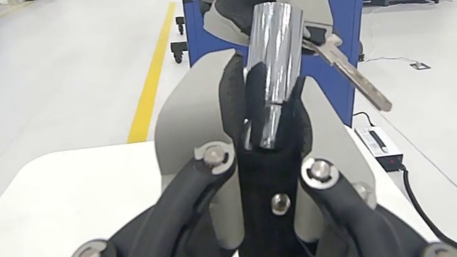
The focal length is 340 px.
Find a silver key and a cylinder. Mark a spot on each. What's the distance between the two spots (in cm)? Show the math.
Silver key: at (329, 50), depth ~ 13.8 cm
Cylinder: at (276, 37), depth ~ 11.6 cm
Difference in the image plane ~ 2.2 cm
Depth difference = 13.8 - 11.6 = 2.2 cm
Distance = sqrt(difference in the image plane**2 + depth difference**2) = sqrt(2.2**2 + 2.2**2) = 3.1 cm
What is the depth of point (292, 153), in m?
0.108
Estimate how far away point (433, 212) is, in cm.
129.7
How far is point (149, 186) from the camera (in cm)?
52.9
